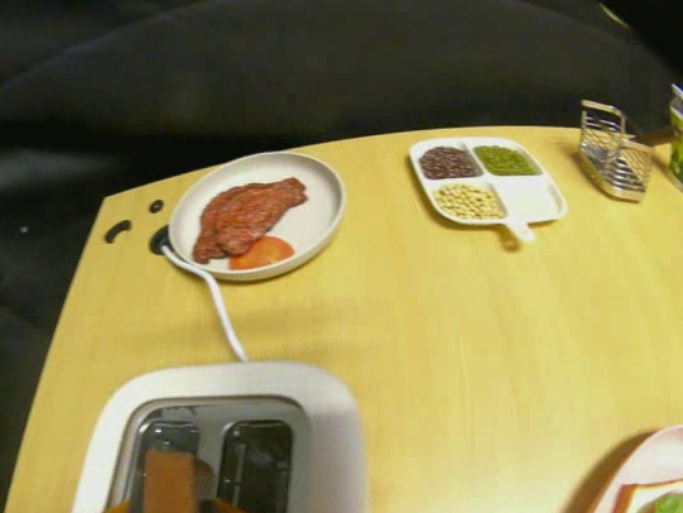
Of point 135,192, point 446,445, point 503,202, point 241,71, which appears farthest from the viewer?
point 135,192

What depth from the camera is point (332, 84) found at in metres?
0.520

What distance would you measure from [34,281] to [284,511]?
791 mm

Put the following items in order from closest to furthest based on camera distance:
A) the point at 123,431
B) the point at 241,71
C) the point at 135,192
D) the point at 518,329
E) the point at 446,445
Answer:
the point at 123,431
the point at 446,445
the point at 518,329
the point at 241,71
the point at 135,192

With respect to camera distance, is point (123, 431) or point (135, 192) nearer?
point (123, 431)

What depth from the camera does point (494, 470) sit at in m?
0.253

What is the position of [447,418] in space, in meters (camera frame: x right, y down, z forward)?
(0.090, 0.130, 0.288)

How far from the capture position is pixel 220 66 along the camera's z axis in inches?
18.66

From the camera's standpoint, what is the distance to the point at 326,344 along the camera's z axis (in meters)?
0.347

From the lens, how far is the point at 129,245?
493 mm

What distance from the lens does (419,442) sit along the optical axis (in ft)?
0.908

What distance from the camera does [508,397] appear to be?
0.959ft

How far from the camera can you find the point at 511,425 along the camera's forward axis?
0.276 m

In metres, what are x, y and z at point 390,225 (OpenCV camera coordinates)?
(0.053, -0.038, 0.437)

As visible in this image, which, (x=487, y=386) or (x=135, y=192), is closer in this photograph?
(x=487, y=386)

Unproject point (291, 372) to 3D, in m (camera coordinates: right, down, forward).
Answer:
(-0.018, 0.050, 0.151)

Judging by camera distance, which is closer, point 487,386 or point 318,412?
point 318,412

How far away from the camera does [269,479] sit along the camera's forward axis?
4.82 inches

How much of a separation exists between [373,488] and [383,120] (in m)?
0.517

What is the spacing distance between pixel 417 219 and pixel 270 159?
0.676 feet

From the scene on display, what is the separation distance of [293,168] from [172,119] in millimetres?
195

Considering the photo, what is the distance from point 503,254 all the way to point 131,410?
1.179 feet

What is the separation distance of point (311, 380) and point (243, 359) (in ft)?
0.704
